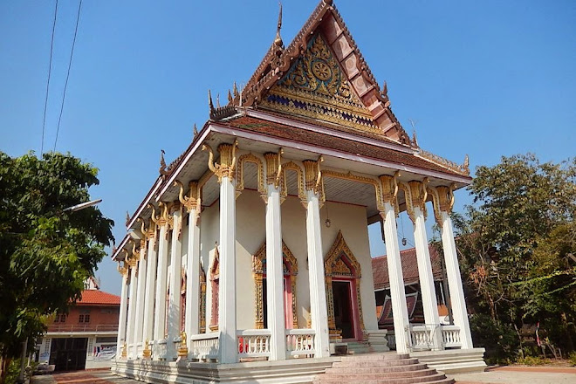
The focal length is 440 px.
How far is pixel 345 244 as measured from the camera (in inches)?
450

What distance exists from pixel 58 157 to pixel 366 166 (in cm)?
607

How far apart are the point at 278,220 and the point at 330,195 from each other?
11.8 ft

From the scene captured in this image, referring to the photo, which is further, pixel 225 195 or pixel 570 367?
pixel 570 367

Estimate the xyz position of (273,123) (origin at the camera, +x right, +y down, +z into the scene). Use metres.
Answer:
(-0.33, -1.55, 9.88)

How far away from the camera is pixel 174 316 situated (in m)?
9.63

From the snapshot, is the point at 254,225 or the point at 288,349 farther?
the point at 254,225

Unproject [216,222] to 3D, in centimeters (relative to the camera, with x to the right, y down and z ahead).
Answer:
(-180, 77, 1091)

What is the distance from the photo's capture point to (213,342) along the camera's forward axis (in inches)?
292

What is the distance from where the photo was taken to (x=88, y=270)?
25.4 ft

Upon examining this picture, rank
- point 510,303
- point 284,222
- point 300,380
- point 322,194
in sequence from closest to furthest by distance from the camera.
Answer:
point 300,380, point 322,194, point 284,222, point 510,303

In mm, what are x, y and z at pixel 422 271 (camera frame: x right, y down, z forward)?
(3055, 1809, 9883)

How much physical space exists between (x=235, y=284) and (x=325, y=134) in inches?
185

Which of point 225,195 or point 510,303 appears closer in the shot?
point 225,195

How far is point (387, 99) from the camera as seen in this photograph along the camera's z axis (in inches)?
464

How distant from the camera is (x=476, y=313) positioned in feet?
45.0

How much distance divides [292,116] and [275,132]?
2197mm

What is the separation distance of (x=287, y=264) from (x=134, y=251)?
7.80 m

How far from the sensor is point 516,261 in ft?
43.4

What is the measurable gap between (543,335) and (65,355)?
91.4 ft

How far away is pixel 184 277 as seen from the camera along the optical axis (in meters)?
11.6

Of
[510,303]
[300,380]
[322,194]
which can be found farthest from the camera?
[510,303]

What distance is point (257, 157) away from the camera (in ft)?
28.1
